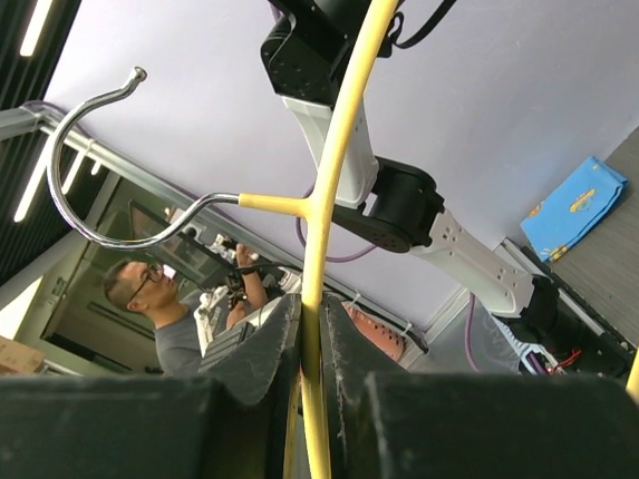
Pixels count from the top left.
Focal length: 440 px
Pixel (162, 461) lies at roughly 3.0cm from the camera.
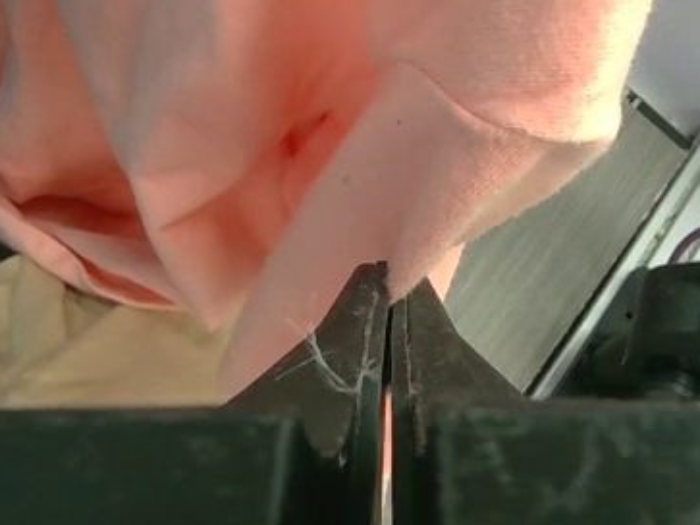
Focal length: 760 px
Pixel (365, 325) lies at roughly 11.1cm from the camera.
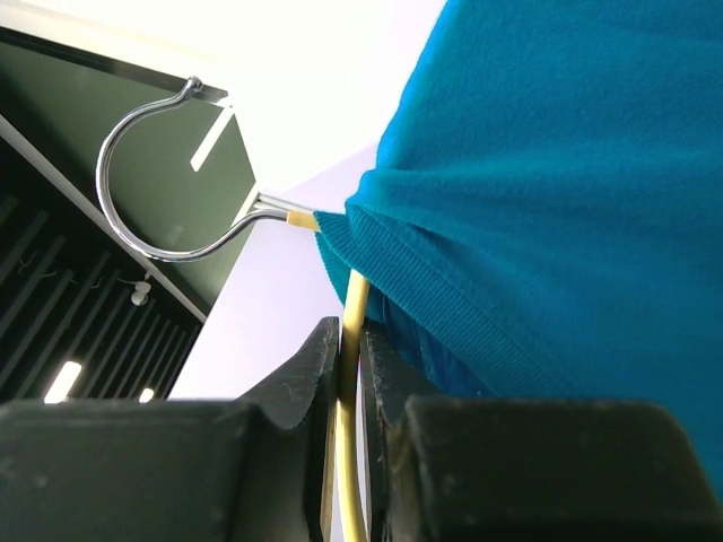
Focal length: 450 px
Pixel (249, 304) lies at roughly 92.6cm from the camera.
